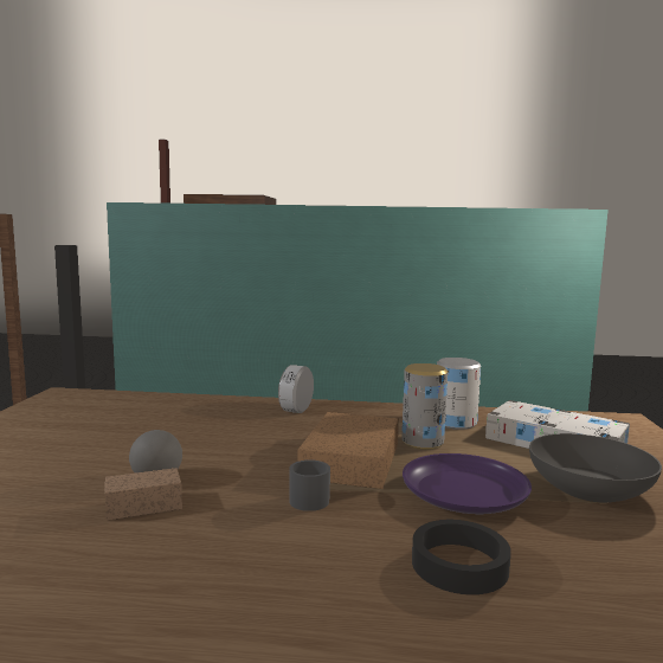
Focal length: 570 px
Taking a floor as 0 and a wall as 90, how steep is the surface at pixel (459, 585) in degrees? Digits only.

90

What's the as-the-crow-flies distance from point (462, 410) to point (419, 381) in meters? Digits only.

0.15

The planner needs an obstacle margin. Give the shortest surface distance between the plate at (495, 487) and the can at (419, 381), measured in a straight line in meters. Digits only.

0.07

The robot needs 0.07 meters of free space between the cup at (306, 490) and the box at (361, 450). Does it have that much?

nope

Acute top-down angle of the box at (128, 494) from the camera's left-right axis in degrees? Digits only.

21

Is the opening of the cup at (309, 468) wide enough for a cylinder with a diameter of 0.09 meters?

nope

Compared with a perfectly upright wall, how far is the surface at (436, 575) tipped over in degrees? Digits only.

0

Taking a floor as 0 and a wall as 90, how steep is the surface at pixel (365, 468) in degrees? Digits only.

90

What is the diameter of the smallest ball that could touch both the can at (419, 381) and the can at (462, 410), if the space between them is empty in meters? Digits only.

0.05

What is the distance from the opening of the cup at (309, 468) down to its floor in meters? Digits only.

0.04

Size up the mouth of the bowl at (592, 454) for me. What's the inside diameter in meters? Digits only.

0.15

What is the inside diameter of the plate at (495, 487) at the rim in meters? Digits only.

0.15

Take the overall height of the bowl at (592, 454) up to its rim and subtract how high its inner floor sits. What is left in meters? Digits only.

0.04

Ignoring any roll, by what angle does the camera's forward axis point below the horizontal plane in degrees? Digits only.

10

